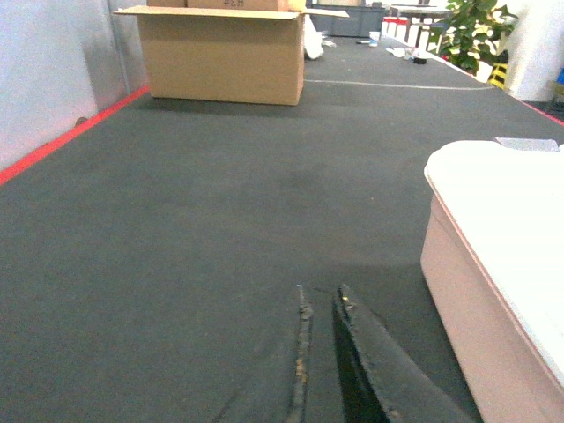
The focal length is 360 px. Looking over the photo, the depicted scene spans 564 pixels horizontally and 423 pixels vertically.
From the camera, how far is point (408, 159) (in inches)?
30.35

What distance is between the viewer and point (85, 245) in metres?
0.49

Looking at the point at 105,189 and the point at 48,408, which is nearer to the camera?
the point at 48,408

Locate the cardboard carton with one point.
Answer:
(225, 55)

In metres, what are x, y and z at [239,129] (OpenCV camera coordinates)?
(-0.128, -0.233, 0.897)

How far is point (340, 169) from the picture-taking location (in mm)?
716

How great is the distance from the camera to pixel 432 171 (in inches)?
13.98

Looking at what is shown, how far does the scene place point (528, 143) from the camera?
1.244ft

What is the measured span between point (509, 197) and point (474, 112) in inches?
37.36

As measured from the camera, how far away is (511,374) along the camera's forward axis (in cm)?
24.0

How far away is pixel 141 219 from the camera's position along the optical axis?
1.787ft

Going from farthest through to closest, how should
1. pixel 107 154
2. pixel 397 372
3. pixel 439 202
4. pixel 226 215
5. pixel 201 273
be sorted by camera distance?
pixel 107 154, pixel 226 215, pixel 201 273, pixel 439 202, pixel 397 372

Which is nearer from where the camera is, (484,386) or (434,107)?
(484,386)

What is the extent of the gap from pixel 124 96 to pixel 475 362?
1.19 m

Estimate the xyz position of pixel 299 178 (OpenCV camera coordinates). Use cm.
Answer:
(1.7, -8.2, 67.8)

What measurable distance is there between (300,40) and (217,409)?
974mm

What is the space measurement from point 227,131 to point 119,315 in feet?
1.95

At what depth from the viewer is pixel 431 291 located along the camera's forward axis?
0.41 m
